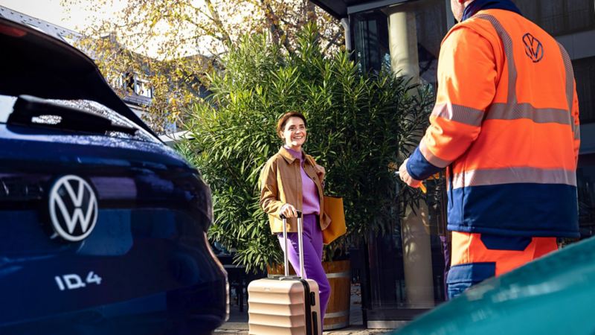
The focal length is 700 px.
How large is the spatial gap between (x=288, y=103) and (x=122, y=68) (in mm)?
11781

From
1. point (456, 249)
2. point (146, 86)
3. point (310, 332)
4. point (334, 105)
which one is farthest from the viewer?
point (146, 86)

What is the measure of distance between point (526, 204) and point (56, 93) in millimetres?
1747

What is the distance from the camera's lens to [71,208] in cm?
158

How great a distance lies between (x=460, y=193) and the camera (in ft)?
9.09

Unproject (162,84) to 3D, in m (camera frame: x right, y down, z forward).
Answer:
(-3.53, -2.17, 18.30)

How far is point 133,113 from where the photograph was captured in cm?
221

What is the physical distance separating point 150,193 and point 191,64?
52.8 feet

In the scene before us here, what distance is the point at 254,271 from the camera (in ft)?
25.3

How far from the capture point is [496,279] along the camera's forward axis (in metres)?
0.97

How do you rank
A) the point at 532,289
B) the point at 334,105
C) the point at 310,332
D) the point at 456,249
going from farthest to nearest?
the point at 334,105 → the point at 310,332 → the point at 456,249 → the point at 532,289

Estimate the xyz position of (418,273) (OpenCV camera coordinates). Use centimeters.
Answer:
(136, 119, 785)

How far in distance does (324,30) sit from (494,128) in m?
14.5

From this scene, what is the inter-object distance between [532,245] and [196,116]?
6237 mm

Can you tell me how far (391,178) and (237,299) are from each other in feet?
13.7

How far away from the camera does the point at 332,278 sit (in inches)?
295

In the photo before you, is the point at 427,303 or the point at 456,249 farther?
the point at 427,303

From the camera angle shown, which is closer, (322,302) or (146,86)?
(322,302)

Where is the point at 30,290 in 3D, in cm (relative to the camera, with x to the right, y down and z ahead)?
(-55, 25, 145)

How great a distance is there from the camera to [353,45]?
812 cm

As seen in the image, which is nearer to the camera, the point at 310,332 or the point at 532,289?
the point at 532,289

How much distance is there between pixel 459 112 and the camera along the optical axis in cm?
272

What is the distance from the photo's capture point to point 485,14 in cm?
287
